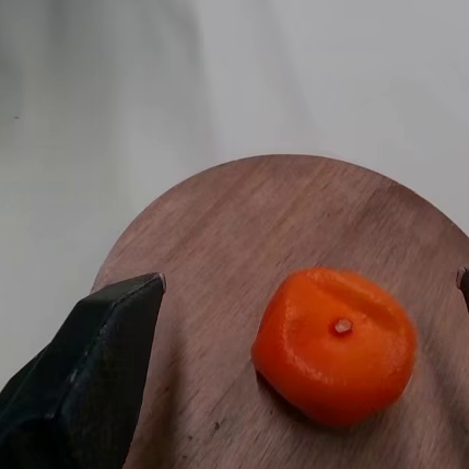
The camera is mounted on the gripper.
Operator: Find the depth of the fruit near <335, 344>. Answer in mm.
Robot: Approximately 102 mm.
Operator: check: width of the fruit near <335, 344> < 20 mm? Reply YES or NO.
Robot: NO
